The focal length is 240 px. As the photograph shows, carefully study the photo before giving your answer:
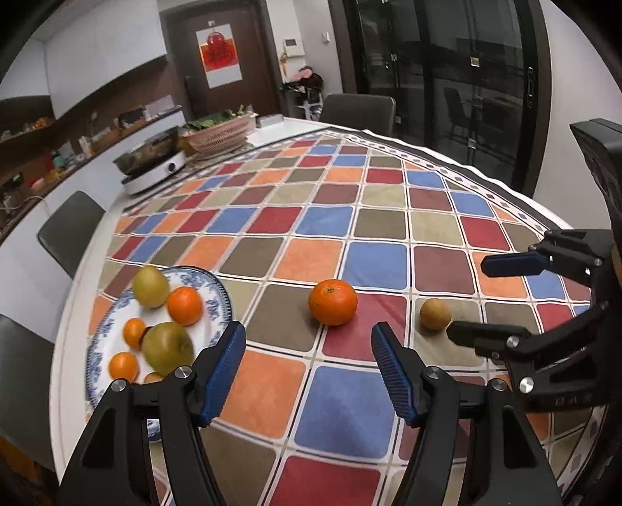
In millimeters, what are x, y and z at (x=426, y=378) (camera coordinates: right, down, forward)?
(42, 40, 71)

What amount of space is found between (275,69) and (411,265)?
2377 millimetres

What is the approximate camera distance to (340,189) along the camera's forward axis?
0.374 metres

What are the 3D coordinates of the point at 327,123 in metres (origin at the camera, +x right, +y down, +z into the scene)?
(0.073, -0.539, 0.799)

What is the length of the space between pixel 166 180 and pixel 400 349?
2.564 ft

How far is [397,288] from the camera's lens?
0.220 m

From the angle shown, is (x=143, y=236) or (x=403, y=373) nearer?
(x=403, y=373)

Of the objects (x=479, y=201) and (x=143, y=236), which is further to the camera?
(x=143, y=236)

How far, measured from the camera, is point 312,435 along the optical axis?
5.45 inches

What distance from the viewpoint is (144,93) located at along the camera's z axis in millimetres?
1227

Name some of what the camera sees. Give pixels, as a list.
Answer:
- desk (82,311)

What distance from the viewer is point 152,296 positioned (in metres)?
0.224

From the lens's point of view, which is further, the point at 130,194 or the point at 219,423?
the point at 130,194

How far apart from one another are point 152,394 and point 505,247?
0.360m

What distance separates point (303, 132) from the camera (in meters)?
0.725

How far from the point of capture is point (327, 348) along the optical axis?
0.189m

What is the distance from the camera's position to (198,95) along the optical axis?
1.631 meters

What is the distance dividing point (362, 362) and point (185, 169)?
769 mm
